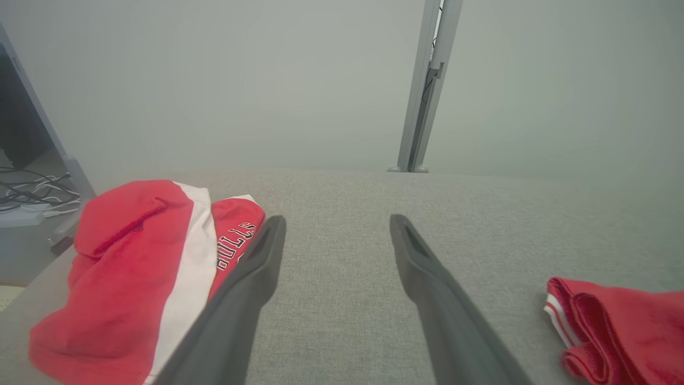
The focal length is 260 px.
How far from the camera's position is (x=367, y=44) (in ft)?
1.847

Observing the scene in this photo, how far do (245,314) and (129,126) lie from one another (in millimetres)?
853

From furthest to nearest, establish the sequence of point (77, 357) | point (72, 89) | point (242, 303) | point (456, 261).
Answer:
1. point (72, 89)
2. point (456, 261)
3. point (77, 357)
4. point (242, 303)

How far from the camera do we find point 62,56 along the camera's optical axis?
0.581 metres

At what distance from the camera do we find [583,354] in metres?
0.171

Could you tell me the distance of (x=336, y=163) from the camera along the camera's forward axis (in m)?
0.725

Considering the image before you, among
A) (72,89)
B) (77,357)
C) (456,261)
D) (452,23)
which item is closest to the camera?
(77,357)

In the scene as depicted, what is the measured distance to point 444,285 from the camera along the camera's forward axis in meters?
0.072

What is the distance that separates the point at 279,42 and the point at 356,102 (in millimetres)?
215

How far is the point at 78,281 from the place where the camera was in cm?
19.3

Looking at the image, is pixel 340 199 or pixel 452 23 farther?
pixel 452 23

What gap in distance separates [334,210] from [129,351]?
226 mm

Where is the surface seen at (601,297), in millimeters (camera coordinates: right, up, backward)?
(178, -63, -172)

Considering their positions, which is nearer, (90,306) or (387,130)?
(90,306)

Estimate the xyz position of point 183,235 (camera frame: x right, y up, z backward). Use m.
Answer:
(-0.143, -0.026, -0.233)

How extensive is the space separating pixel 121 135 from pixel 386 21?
0.739m

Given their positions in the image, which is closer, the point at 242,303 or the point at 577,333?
the point at 242,303

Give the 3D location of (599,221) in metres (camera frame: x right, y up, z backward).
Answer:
(0.338, -0.021, -0.333)

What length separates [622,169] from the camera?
2.277ft

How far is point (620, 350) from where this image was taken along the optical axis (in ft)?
0.523

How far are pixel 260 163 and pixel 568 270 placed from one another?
0.687 meters

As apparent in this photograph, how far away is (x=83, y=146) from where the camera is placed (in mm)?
713

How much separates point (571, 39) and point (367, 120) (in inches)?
18.59
